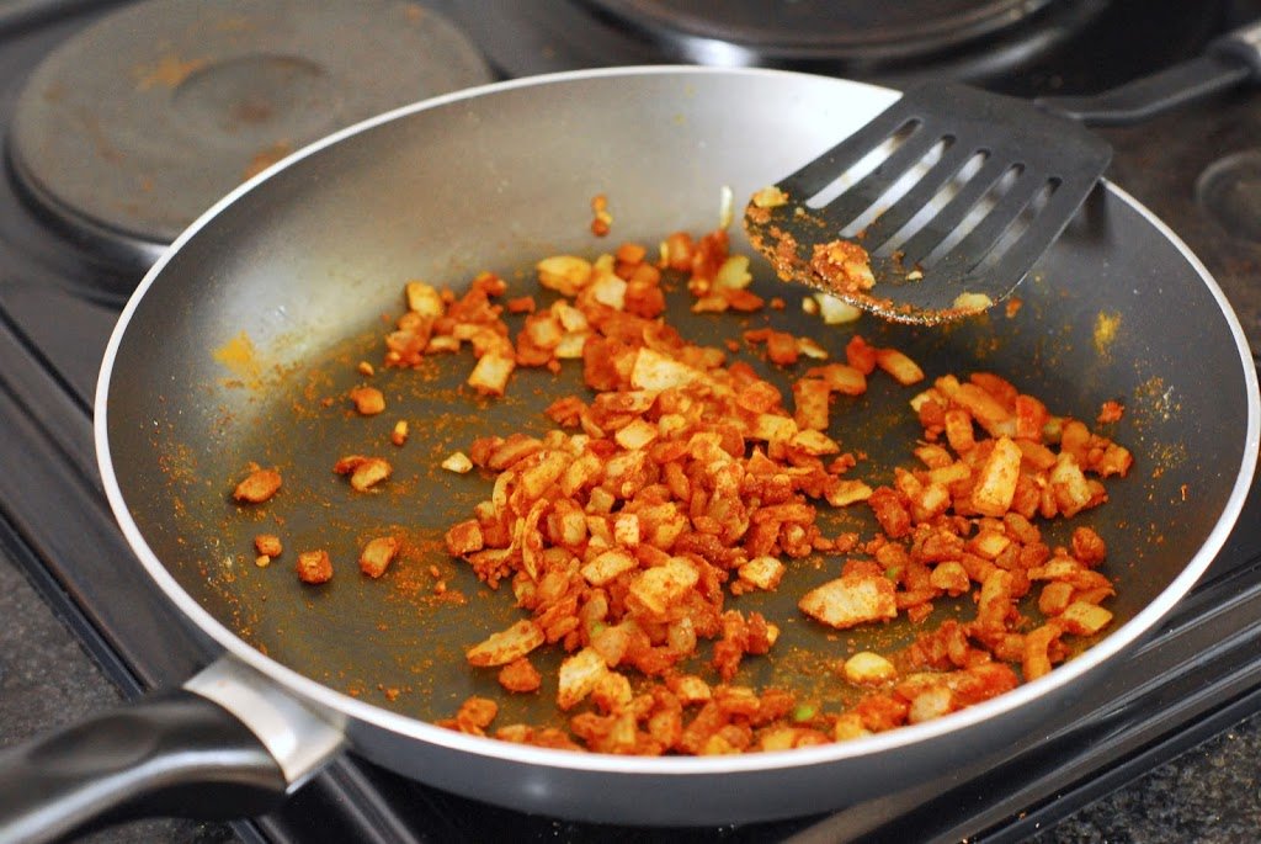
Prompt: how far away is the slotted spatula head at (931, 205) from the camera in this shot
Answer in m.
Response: About 0.517 m.

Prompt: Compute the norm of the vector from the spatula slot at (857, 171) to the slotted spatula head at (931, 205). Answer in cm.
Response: The distance is about 2.0 cm.

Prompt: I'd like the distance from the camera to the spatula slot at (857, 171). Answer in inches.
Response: I'd estimate 20.4 in.

